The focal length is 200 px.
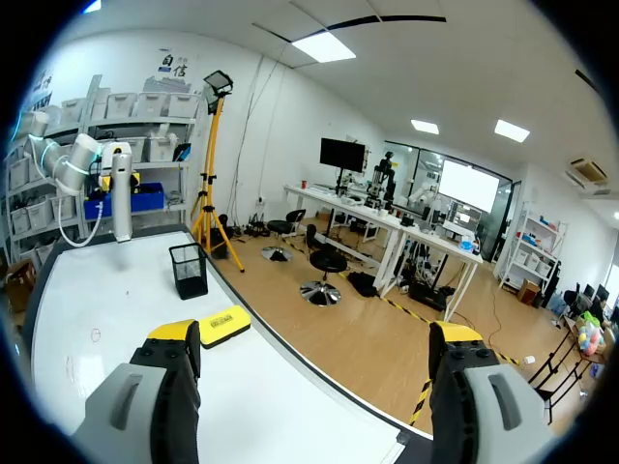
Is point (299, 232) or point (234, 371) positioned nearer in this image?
point (234, 371)

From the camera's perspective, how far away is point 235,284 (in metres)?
1.675

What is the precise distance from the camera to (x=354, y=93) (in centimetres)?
308.4

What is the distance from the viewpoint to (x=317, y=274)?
213.3cm

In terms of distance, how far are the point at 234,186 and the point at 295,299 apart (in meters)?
1.770

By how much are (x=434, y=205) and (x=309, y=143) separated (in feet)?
7.463

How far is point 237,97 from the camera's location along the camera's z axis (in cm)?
203.2

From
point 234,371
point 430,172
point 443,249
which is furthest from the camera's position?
point 430,172

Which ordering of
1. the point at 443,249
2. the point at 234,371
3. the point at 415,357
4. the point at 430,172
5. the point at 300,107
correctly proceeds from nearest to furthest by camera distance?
the point at 234,371 → the point at 415,357 → the point at 443,249 → the point at 300,107 → the point at 430,172

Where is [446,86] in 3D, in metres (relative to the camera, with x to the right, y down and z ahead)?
(1.794, -2.046, 1.761)

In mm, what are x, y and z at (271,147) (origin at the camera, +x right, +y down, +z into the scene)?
(-640, -1317, 2766)

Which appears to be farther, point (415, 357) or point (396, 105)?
point (396, 105)

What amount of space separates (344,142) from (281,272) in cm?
169.1

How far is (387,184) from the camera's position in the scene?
3.833 meters

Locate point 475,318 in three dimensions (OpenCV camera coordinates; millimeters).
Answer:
(1852, 944, 1665)

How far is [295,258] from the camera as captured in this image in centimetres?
236.3

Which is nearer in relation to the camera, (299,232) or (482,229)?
(299,232)

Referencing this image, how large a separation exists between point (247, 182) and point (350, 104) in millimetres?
2875

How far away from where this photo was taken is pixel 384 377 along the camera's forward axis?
1020 millimetres

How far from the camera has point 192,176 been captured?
2040 millimetres

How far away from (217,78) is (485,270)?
536.4cm

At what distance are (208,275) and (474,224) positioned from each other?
6.918 feet

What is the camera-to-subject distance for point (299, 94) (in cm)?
269.8
